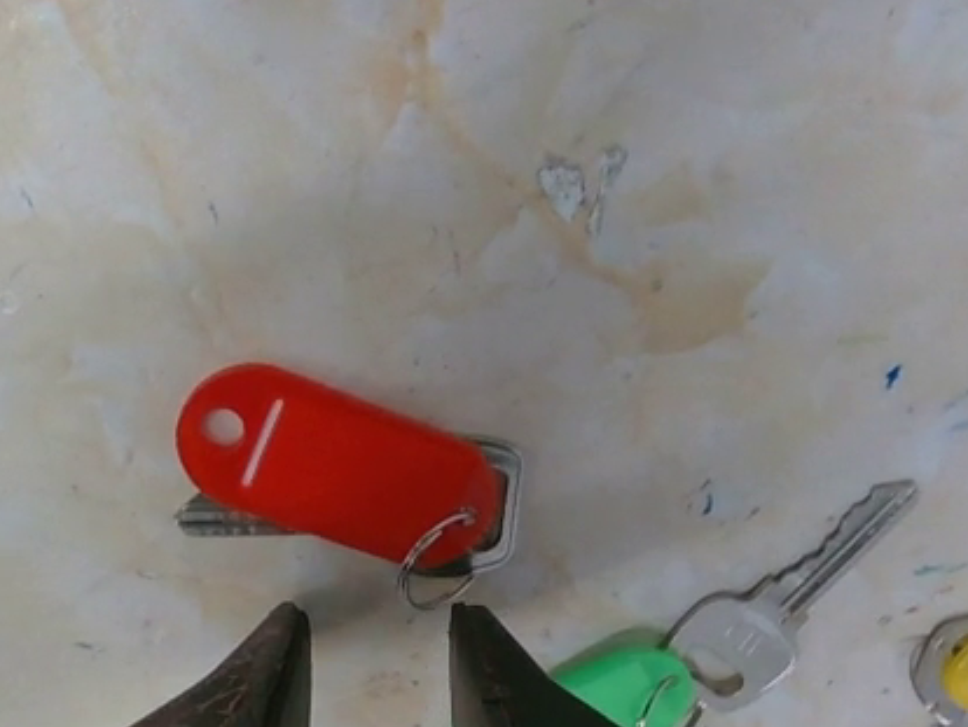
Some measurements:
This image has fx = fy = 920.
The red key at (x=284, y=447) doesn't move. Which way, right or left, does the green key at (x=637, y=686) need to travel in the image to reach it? Left
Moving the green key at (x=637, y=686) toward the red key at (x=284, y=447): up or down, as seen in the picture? Up
